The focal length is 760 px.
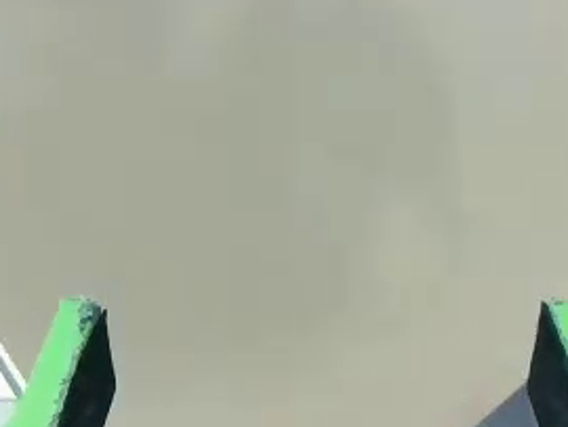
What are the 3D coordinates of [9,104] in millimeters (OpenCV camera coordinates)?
(-151, -58, 395)

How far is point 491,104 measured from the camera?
386 mm

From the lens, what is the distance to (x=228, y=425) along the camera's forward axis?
13.66 inches

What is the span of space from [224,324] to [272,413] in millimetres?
48

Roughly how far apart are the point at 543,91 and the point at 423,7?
3.18 inches

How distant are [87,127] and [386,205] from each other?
0.527 feet

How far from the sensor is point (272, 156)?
38.2 centimetres

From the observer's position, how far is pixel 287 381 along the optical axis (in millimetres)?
352

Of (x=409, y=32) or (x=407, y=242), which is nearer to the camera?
(x=407, y=242)

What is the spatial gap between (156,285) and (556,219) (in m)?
0.20

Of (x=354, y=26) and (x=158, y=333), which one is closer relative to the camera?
(x=158, y=333)

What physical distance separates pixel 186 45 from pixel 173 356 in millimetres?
165

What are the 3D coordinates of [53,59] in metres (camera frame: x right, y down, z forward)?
(-0.128, -0.083, 0.401)

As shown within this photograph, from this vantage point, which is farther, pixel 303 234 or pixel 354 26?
pixel 354 26

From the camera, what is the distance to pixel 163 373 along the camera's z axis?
1.163 ft

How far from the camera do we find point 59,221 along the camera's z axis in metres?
0.38

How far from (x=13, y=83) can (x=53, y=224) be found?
0.285 ft

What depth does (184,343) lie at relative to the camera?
35.8 centimetres

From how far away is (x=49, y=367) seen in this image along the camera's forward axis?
0.12 metres

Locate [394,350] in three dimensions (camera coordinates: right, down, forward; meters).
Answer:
(0.052, 0.066, 0.355)

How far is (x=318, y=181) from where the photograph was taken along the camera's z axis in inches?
14.86
